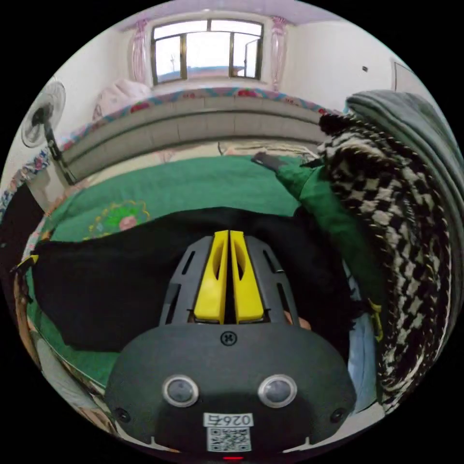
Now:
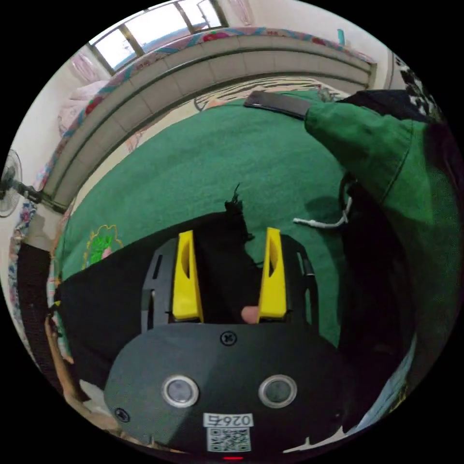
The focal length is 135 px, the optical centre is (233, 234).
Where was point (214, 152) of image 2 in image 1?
[227, 182]
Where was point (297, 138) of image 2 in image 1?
[275, 185]
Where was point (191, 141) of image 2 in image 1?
[214, 172]
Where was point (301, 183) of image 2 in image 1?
[271, 206]
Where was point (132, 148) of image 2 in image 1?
[164, 160]
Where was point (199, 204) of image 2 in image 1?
[214, 204]
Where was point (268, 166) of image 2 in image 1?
[255, 195]
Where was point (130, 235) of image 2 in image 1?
[159, 210]
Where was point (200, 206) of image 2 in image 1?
[214, 205]
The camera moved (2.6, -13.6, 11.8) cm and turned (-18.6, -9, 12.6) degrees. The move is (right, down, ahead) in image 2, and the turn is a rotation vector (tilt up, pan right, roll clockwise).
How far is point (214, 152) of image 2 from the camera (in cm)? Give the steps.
In image 1: (227, 182)
Lens distortion: too large to triangulate
Estimated depth ≈ 22.3 cm
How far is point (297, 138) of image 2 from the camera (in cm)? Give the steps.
In image 1: (275, 185)
Lens distortion: too large to triangulate
Estimated depth ≈ 19.6 cm
